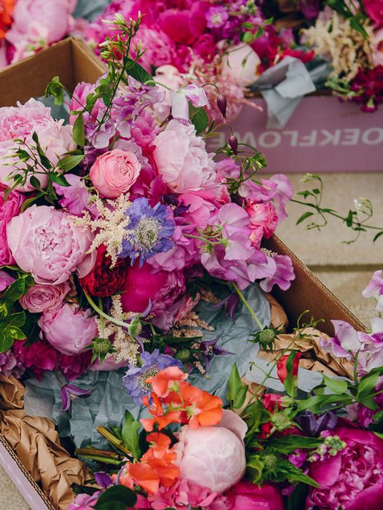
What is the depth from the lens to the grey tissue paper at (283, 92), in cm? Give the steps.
Edges: (312, 80), (267, 126)
Real size across the view ≈ 12.0 cm
Size in pixels = √((312 - 267)² + (126 - 80)²) = 64 px
Focal length ≈ 570 px
Depth = focal length × real size / size in pixels = 570 × 12.0 / 64 = 106.9 cm
